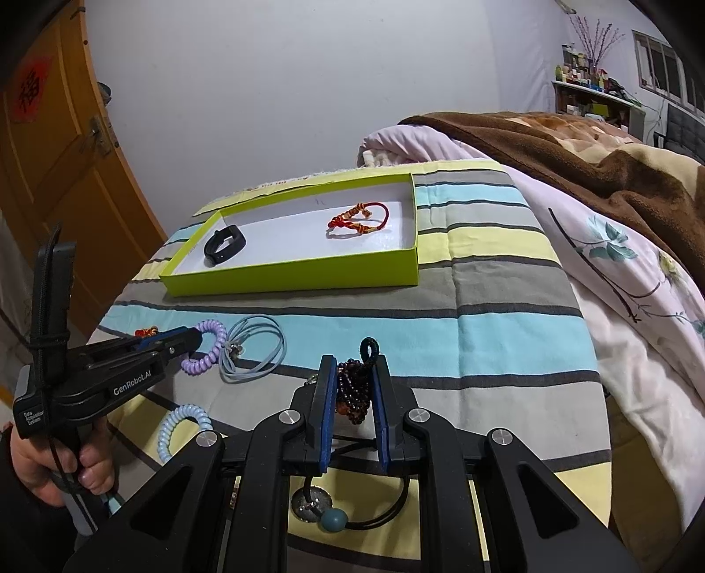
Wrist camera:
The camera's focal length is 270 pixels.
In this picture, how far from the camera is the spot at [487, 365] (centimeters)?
Its depth is about 14.0 centimeters.
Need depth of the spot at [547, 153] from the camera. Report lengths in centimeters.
It's 39.2 centimeters away.
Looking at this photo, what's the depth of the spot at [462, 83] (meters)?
1.101 meters, roughly.
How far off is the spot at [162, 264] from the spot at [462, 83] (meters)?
Straight line: 1.678 meters.
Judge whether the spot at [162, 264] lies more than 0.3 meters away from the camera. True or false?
true
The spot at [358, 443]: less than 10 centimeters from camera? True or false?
false
